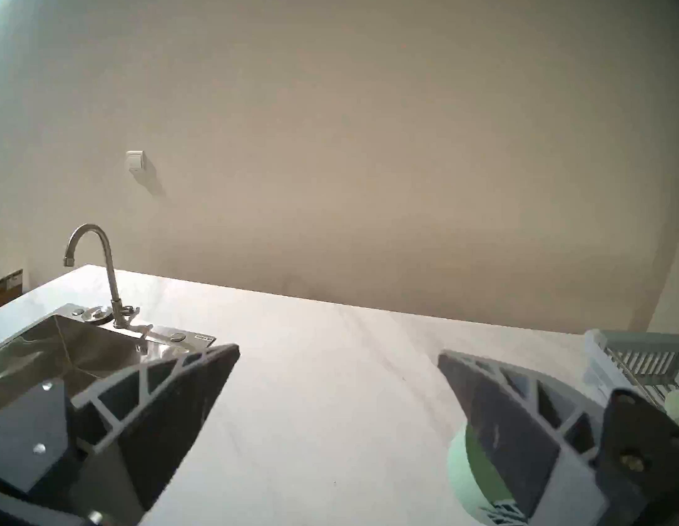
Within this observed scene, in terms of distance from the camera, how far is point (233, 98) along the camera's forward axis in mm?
1024

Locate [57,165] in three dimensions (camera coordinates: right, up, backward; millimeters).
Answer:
(-1350, 469, -1206)

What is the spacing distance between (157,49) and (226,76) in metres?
0.321

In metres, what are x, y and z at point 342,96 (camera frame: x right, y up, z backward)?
(0.012, 0.557, -0.978)

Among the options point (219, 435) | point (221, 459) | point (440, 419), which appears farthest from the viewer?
point (440, 419)

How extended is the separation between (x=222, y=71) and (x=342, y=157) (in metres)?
0.526

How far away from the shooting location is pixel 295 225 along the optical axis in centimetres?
115.5

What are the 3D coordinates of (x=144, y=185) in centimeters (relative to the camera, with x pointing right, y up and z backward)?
(-81.1, 32.6, -118.2)

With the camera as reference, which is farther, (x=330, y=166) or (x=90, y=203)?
(x=90, y=203)

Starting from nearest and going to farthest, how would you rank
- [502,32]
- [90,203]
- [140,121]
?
1. [502,32]
2. [140,121]
3. [90,203]

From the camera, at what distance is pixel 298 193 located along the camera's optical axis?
111.2 centimetres

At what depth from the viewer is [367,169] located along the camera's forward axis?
3.448 ft

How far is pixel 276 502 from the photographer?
0.383 meters

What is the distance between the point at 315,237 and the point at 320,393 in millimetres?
676

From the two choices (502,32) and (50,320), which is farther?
(502,32)

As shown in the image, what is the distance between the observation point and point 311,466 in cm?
44.2

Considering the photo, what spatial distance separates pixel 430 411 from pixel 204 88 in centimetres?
122.6

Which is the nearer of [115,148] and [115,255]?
[115,148]

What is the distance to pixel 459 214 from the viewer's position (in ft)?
3.481

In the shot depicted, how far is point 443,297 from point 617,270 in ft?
2.313

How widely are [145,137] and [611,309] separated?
2.016 metres

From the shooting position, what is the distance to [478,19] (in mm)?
831

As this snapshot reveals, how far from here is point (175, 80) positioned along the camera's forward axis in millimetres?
1022
